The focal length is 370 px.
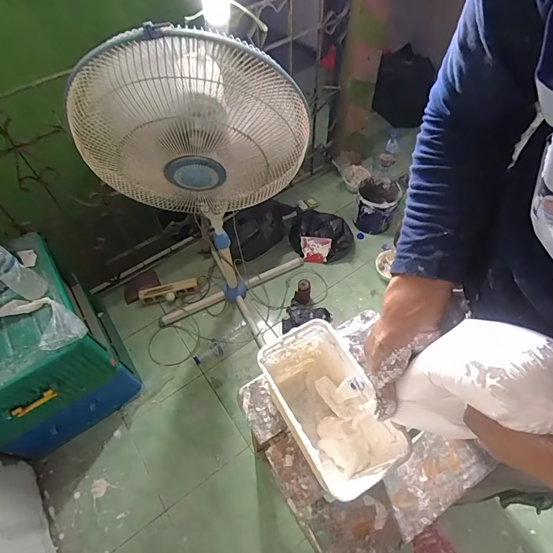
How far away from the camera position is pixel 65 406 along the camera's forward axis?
105.4 centimetres

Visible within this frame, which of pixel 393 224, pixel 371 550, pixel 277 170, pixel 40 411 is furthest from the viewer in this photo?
pixel 393 224

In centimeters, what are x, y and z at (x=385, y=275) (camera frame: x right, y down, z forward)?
(45.3, -0.5, 151.7)

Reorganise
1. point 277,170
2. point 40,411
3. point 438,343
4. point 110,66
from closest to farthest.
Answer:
point 438,343, point 110,66, point 277,170, point 40,411

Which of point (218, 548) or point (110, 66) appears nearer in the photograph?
point (110, 66)

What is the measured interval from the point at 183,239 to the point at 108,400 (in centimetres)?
70.2

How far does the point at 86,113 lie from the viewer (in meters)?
0.576

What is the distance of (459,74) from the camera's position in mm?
313

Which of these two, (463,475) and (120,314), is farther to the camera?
(120,314)

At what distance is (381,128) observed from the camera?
191.2 centimetres

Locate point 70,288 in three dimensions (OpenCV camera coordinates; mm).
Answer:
(-690, 40, 1227)

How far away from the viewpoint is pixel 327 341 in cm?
51.9

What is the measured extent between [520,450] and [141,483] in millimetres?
1147

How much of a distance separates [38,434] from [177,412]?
39.5 centimetres

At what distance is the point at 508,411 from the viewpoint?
11.81 inches

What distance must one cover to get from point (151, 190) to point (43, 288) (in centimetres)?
45.4

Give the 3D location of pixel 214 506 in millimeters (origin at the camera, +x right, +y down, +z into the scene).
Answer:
(-188, 701, 1114)

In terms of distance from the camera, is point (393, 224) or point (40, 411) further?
point (393, 224)

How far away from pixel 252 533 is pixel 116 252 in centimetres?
102.4

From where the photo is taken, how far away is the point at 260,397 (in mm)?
588

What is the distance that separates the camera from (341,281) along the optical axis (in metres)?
1.539

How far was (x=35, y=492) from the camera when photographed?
1.086m

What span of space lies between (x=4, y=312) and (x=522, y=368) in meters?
1.091
